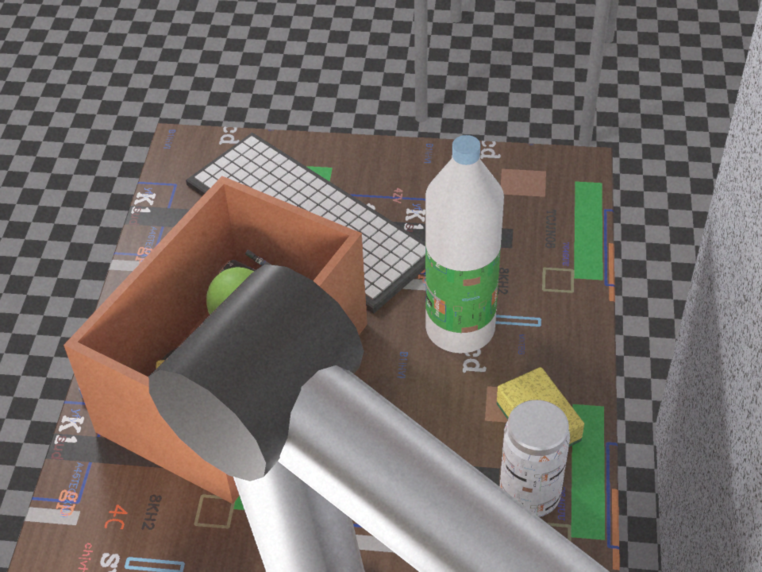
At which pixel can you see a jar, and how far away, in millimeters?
(535, 455), 1287 millimeters

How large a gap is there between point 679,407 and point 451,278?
748 mm

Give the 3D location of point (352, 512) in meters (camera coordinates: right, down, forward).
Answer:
(-0.018, 0.142, 0.776)

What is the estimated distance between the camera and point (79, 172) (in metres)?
2.77

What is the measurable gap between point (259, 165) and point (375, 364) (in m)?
0.38

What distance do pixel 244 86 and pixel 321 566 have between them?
2.17 meters

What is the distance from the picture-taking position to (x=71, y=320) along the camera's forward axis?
98.25 inches

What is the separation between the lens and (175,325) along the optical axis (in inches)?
60.11

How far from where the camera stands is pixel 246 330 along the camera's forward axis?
30.10 inches

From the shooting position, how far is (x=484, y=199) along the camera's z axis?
53.40 inches

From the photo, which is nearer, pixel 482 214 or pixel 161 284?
pixel 482 214

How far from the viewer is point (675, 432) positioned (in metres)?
2.05

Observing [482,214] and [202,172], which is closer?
[482,214]

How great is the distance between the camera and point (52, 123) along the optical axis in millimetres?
2886

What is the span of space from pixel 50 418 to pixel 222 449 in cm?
165.1

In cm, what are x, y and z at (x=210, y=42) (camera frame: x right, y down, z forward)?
(-42.3, -60.5, 306.6)

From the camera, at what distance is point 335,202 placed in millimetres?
1695

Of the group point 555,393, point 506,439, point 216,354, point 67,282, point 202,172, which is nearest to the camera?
point 216,354
